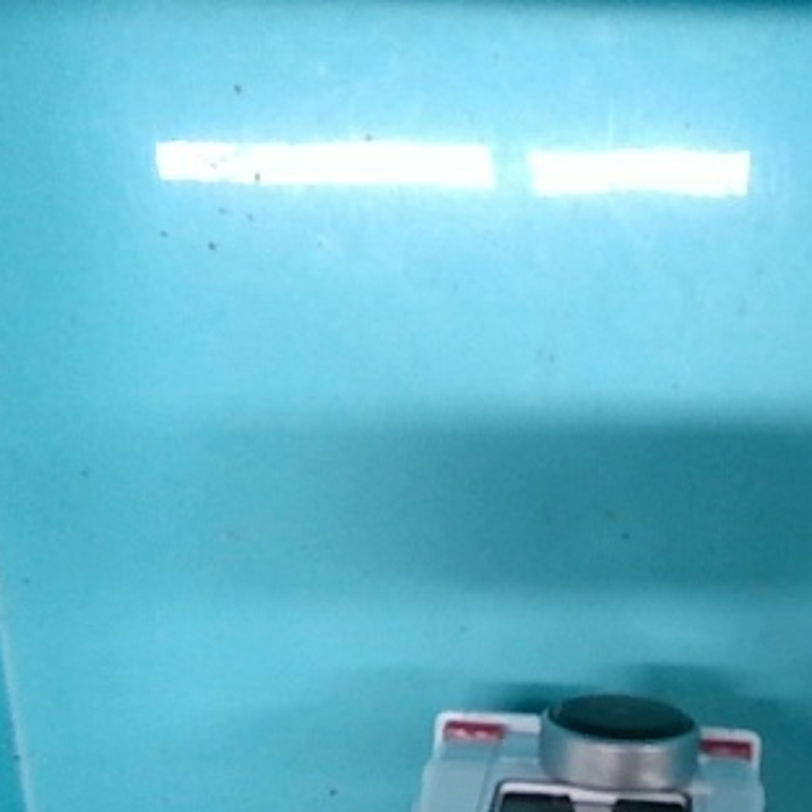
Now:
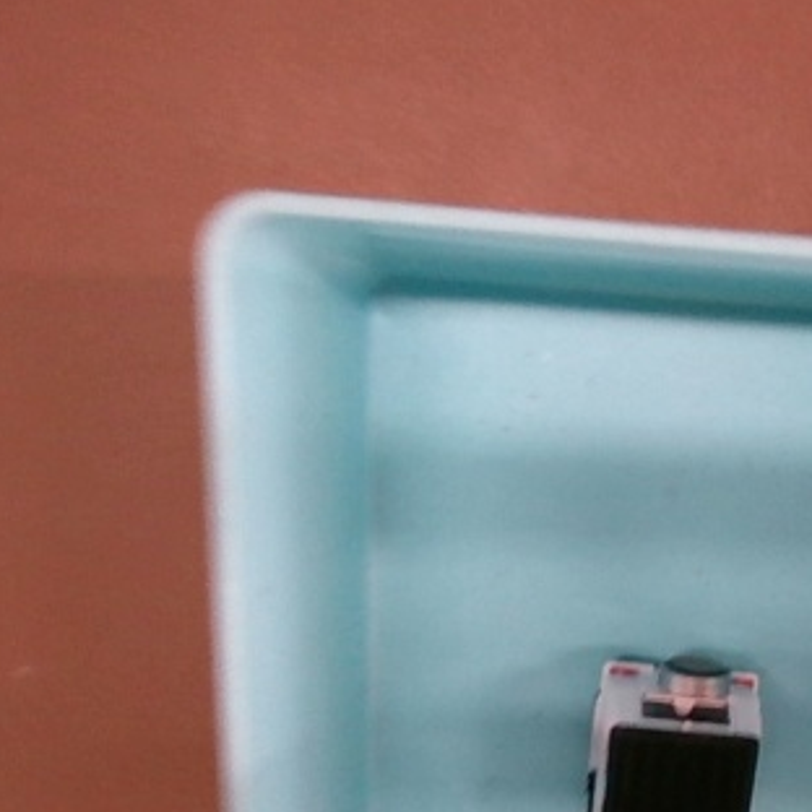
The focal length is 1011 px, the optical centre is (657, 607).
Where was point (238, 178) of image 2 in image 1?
out of view
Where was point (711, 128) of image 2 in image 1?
out of view
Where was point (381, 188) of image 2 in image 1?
out of view
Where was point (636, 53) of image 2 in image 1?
out of view
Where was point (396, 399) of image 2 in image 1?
out of view
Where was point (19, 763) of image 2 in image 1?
out of view
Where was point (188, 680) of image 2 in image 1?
out of view
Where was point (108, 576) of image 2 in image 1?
out of view
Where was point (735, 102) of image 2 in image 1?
out of view
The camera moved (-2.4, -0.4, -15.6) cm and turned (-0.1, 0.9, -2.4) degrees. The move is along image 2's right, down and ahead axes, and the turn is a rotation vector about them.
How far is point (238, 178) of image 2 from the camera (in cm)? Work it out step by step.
Match in image 1: out of view, so can't triangulate
Depth ≈ 28.9 cm
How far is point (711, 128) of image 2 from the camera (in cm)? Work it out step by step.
Match in image 1: out of view, so can't triangulate
Depth ≈ 29.2 cm
